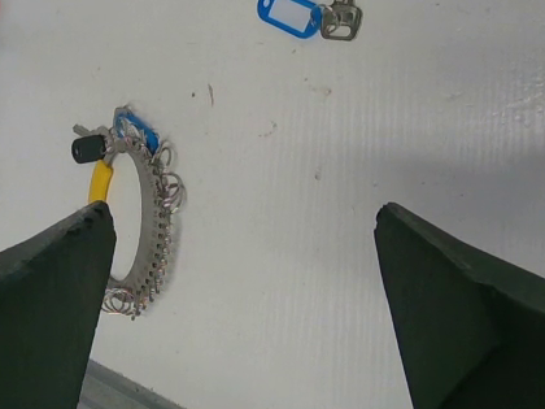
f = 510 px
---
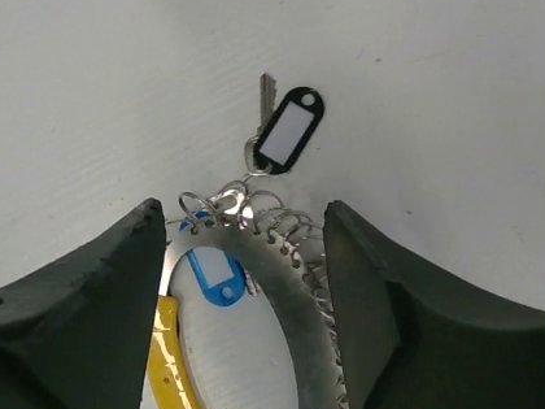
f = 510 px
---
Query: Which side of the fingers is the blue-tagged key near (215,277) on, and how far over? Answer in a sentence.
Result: In the left-right direction, the blue-tagged key near (215,277) is displaced from the claw by 1.5 centimeters left.
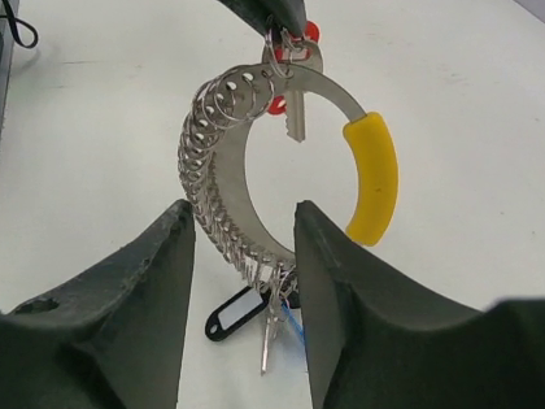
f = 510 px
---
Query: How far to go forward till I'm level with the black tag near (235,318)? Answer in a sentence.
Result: The fingertips would come level with the black tag near (235,318) after a forward move of 3.9 centimeters.
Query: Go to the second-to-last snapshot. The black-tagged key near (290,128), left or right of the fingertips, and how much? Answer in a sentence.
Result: The side offset from the fingertips to the black-tagged key near (290,128) works out to 2.1 centimeters right.
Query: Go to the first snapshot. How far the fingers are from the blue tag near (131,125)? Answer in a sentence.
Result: Measured from the fingertips, the blue tag near (131,125) is 26.3 centimeters away.
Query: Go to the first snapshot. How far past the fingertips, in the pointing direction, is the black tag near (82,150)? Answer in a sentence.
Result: The approach depth from the fingertips to the black tag near (82,150) is about 19.4 centimeters.
